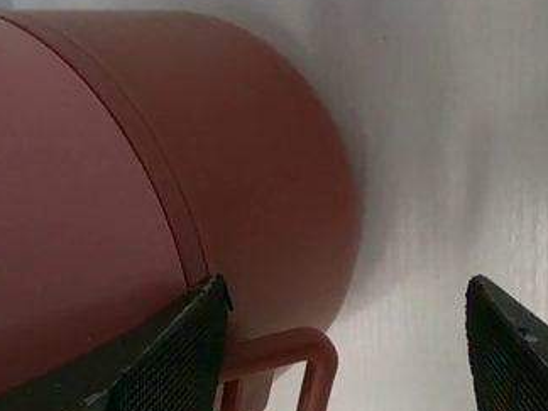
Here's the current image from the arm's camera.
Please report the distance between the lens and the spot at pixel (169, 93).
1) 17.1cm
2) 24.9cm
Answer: 1
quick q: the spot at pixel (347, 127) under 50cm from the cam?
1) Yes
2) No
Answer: 1
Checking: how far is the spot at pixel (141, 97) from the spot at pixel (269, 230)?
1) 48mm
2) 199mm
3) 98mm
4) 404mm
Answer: 1
